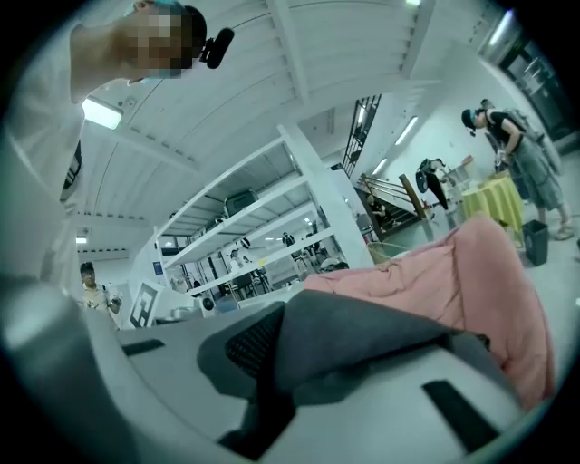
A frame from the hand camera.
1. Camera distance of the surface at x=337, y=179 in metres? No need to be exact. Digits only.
3.1
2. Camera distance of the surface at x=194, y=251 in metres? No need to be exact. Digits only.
1.3
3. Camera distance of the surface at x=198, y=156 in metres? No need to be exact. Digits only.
1.7
